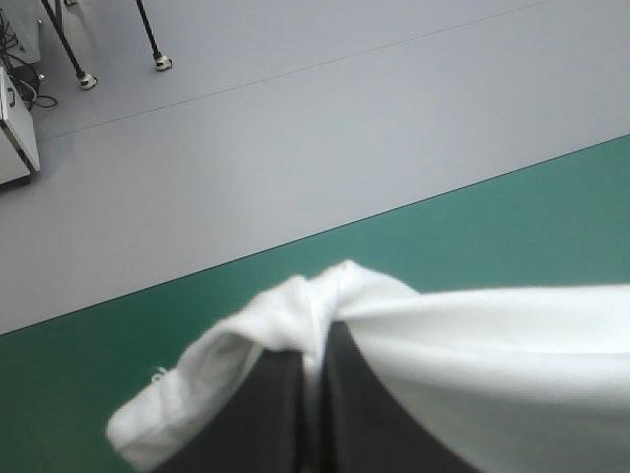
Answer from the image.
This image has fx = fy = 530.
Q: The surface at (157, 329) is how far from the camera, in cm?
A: 64.8 cm
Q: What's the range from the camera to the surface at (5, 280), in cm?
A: 162.2 cm
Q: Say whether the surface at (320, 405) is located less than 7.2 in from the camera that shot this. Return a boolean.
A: true
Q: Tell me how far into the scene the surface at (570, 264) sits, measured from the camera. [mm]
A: 653 mm
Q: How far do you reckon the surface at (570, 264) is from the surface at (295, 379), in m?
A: 0.644 m
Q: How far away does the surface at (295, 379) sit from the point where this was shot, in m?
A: 0.092 m
